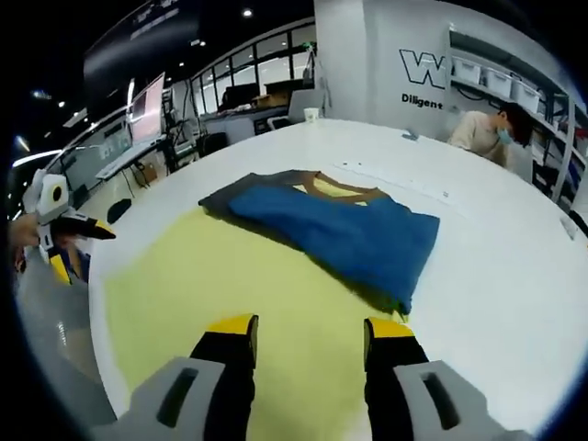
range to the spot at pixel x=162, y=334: 0.159 m.
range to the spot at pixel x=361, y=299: 0.188 m.
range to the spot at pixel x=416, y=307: 0.171 m.
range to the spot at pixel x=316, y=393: 0.116 m.
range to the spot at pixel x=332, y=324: 0.169 m.
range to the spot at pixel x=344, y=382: 0.122 m.
